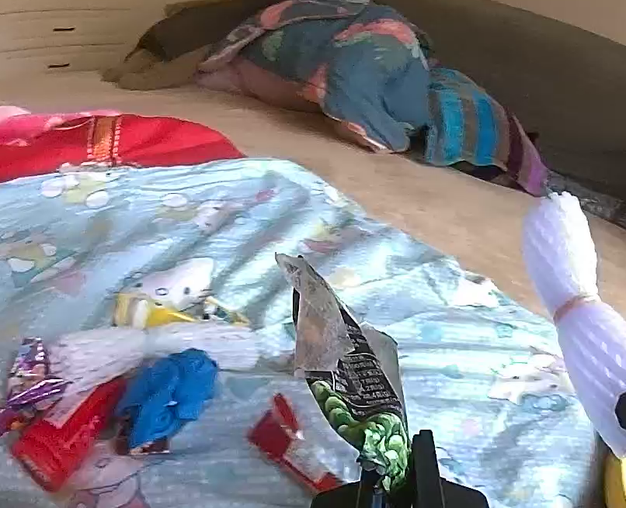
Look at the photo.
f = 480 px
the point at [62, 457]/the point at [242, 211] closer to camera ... the point at [62, 457]
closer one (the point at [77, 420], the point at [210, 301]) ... the point at [77, 420]
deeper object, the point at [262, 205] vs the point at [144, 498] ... the point at [262, 205]
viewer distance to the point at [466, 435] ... 13 inches
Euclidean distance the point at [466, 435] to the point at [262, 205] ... 15 inches
